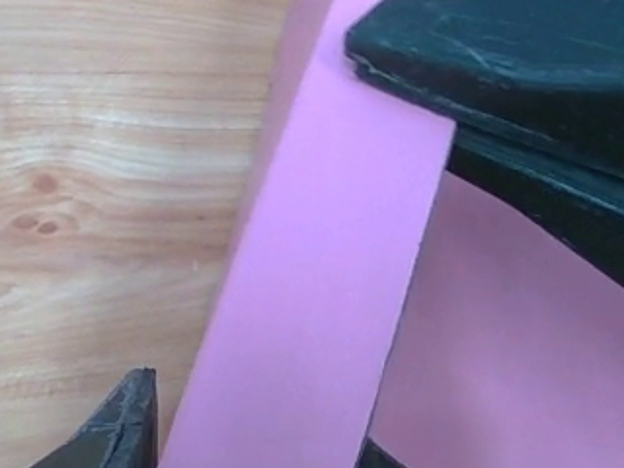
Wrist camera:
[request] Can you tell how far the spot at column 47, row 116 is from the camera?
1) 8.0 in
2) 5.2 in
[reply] 1) 8.0 in
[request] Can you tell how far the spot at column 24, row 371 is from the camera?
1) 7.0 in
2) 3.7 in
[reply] 1) 7.0 in
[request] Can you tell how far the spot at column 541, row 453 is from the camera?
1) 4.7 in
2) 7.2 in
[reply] 2) 7.2 in
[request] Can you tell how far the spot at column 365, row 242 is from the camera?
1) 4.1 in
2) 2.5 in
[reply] 1) 4.1 in
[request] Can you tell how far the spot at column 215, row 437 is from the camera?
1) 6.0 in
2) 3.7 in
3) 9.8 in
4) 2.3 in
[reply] 2) 3.7 in
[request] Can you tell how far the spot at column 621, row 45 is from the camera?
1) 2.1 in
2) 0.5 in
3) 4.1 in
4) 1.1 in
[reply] 3) 4.1 in
